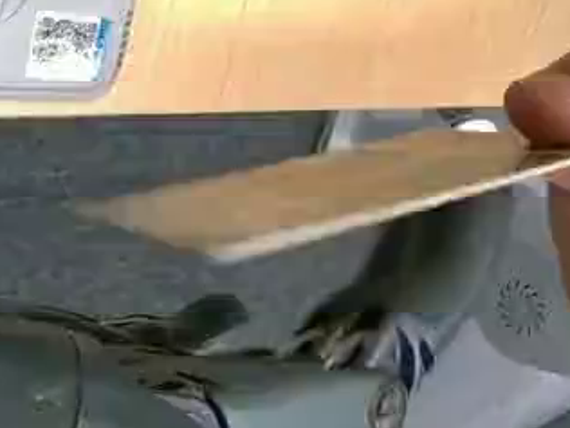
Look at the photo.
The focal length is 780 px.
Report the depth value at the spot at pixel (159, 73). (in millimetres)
Approx. 307 mm.
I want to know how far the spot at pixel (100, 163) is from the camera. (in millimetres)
Approx. 1250 mm.
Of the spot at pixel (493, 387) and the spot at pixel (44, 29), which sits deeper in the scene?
The spot at pixel (493, 387).
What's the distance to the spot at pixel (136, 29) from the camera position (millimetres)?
Approx. 289 mm.
